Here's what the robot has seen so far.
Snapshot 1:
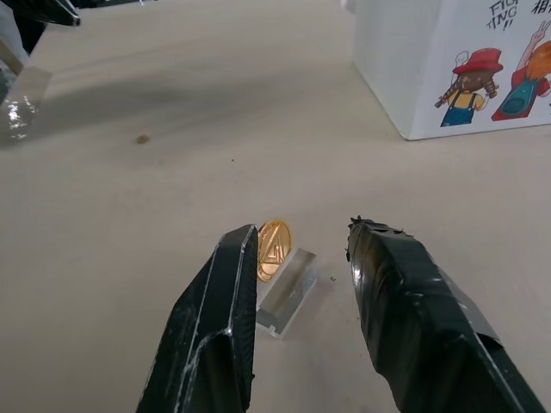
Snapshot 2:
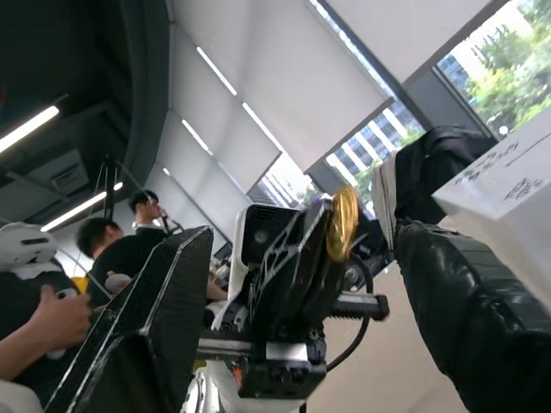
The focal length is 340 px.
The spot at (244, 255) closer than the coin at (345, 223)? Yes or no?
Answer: No
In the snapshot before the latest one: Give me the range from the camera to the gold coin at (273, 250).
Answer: 13.6 cm
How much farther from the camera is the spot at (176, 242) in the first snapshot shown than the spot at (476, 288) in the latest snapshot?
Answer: 10.4 cm
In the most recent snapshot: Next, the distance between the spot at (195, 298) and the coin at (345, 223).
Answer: 4.2 cm
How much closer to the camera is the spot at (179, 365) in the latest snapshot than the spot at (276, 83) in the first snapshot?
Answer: 21.1 cm
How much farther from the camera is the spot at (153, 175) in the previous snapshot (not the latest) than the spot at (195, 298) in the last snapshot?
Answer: 12.7 cm
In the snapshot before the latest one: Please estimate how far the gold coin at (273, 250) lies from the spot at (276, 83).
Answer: 18.5 cm
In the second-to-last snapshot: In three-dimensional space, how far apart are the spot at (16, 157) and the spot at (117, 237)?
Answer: 12.2 cm
